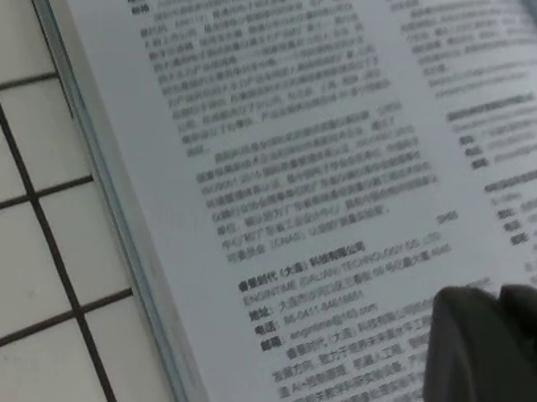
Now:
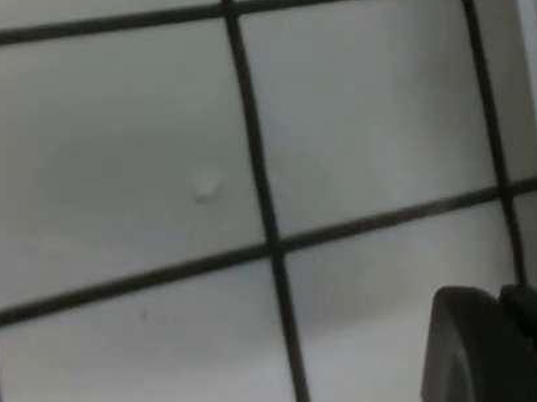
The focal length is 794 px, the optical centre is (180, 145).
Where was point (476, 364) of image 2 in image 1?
on the gripper
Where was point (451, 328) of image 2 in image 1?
on the gripper
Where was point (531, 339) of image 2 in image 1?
on the gripper
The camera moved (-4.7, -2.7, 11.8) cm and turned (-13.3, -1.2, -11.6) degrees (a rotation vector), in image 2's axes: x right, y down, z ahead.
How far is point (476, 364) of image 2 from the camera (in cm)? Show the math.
Same point in image 1: it moves with the camera, so can't triangulate
Depth ≈ 8.9 cm
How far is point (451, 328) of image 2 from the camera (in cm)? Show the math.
Same point in image 1: it moves with the camera, so can't triangulate
Depth ≈ 10.3 cm
